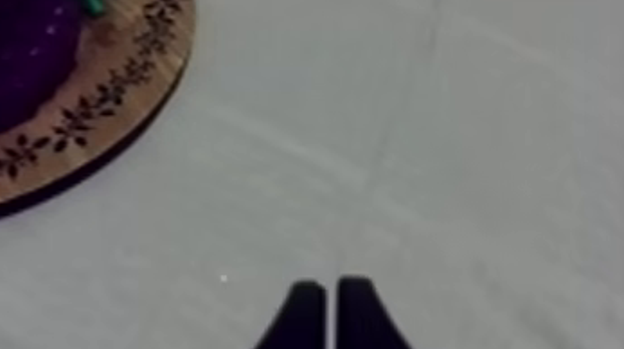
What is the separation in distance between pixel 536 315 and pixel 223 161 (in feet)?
0.549

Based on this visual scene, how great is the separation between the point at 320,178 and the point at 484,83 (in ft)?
0.470

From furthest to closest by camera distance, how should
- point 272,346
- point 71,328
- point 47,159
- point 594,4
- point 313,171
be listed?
point 594,4 → point 313,171 → point 47,159 → point 71,328 → point 272,346

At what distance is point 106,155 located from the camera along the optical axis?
323 mm

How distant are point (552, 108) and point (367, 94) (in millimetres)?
127

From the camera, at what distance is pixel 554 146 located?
1.319 feet

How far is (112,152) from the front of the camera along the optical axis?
0.325 meters

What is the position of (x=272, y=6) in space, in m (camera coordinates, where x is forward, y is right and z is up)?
(0.428, -0.025, 0.105)

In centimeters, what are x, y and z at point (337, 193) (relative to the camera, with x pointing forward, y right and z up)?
(34.0, 1.2, -0.9)

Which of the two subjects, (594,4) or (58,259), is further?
(594,4)

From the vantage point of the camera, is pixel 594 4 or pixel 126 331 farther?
pixel 594 4

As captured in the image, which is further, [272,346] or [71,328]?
[71,328]

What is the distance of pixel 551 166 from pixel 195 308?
0.223 m

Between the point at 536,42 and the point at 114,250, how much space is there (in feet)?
1.078

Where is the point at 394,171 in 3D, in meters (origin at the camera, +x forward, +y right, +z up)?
(0.358, 0.042, 0.001)

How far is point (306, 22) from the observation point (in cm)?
42.4

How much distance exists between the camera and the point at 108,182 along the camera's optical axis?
0.315m

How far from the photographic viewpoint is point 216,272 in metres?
0.295

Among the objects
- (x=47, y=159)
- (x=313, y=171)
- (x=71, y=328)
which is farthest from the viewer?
(x=313, y=171)

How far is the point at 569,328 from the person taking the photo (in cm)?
31.5

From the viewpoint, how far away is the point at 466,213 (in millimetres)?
350

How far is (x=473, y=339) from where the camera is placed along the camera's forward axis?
0.301m

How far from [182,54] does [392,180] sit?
0.425 feet
